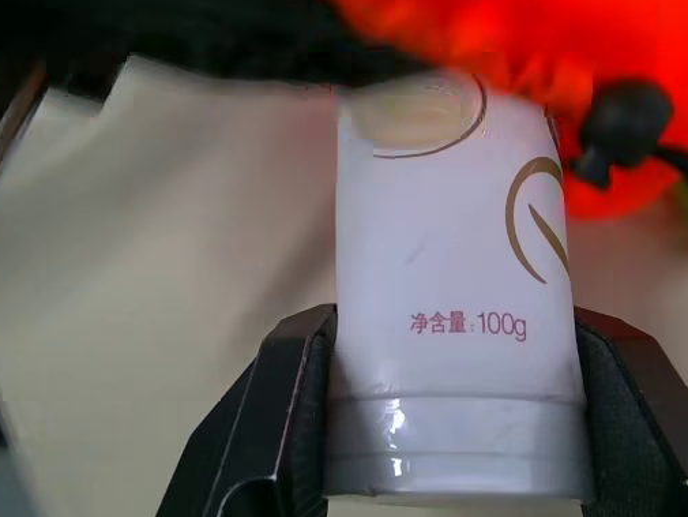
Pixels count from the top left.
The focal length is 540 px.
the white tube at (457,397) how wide 3.7 centimeters.
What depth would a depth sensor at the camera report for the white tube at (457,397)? 7.2 centimeters.
